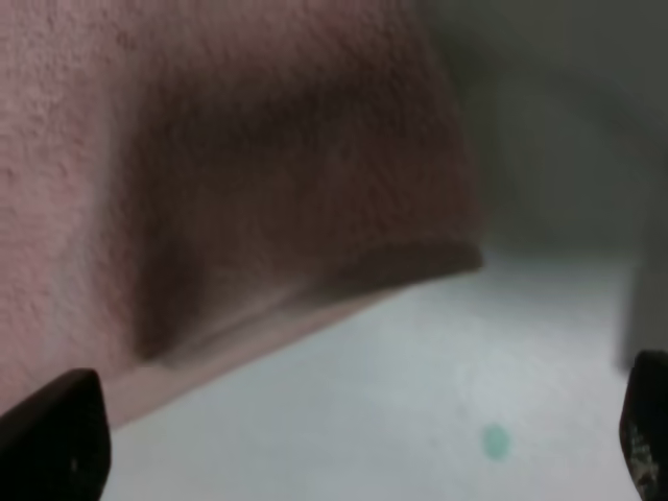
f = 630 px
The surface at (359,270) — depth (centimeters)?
14.1 cm
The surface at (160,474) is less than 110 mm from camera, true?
No
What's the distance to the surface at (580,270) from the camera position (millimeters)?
135 mm
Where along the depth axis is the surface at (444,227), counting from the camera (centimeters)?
13.7 cm
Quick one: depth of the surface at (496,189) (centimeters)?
13.4 cm
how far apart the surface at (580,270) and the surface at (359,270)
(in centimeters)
4.7 cm
